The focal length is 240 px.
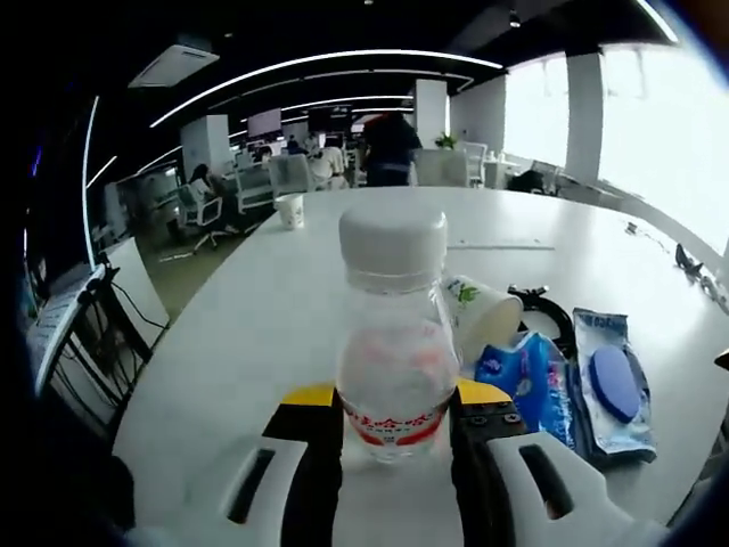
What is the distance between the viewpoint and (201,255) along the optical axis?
2292mm

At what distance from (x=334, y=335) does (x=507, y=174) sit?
3141 mm

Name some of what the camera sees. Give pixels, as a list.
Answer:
- clear water bottle [394,342]

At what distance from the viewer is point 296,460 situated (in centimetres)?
5.2

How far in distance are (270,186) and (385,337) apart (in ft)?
8.655

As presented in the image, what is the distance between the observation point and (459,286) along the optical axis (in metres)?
0.242

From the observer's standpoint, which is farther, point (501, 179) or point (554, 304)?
point (501, 179)

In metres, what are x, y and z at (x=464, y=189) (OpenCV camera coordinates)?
(0.311, -0.373, 0.906)

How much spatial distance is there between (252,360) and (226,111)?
6346 millimetres

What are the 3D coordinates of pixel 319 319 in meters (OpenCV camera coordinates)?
(-0.084, 0.047, 0.286)

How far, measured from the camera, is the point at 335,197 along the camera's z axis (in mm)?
812

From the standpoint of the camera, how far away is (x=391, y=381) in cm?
7.6

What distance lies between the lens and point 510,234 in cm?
51.1

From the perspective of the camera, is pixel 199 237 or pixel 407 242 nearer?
pixel 407 242

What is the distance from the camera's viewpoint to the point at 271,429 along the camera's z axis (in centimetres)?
6.6

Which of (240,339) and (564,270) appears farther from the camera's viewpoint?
(564,270)

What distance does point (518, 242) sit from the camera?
47.4cm

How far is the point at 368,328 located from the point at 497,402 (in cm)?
5.8
